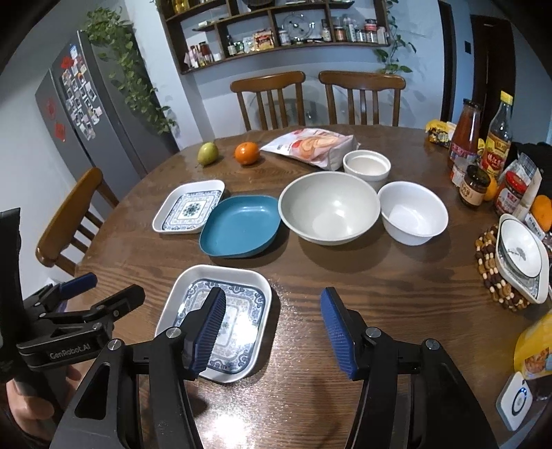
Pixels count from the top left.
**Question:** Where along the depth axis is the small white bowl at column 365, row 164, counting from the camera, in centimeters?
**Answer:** 34.9

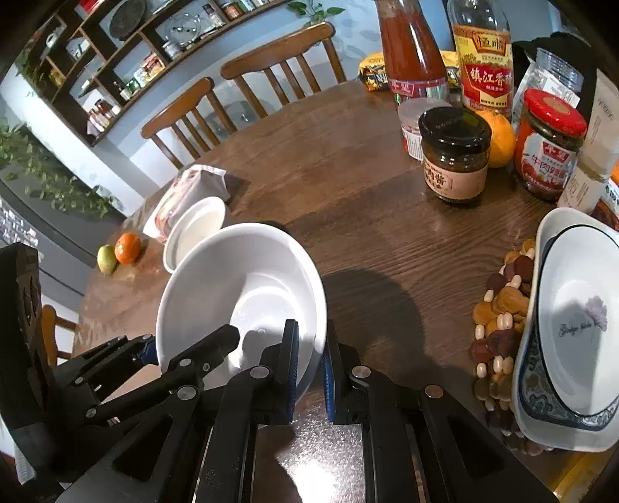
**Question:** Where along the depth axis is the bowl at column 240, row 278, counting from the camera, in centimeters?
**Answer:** 16.6

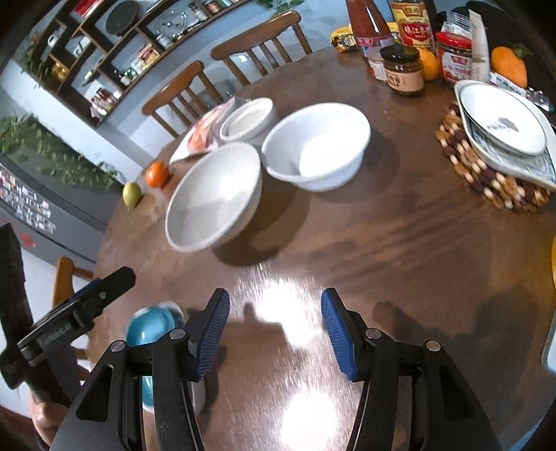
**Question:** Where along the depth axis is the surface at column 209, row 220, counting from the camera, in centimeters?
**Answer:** 27.3

